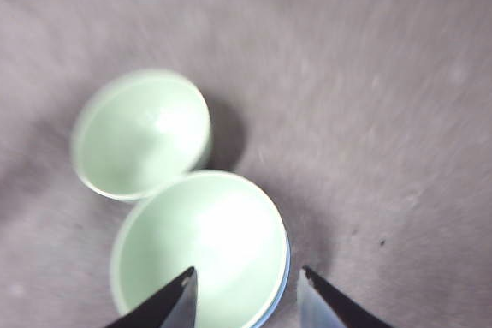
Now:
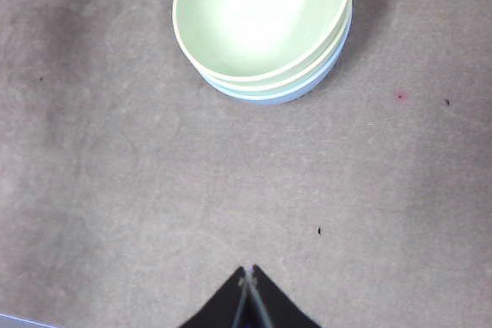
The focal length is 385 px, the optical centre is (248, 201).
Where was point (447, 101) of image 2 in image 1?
out of view
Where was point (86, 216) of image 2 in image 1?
out of view
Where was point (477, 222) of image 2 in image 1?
out of view
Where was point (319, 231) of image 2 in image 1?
out of view
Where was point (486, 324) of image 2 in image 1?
out of view
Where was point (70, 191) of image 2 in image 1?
hidden
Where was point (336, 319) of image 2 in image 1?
out of view
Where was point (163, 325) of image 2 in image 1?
out of view
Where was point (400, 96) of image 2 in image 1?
out of view
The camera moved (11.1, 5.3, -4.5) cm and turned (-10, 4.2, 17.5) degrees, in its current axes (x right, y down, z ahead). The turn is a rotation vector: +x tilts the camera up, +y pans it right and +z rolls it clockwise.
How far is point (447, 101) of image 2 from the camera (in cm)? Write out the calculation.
Same point in image 1: out of view, so can't triangulate
Depth: about 32.0 cm
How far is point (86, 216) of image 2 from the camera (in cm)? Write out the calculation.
Same point in image 1: out of view, so can't triangulate
Depth: about 38.8 cm
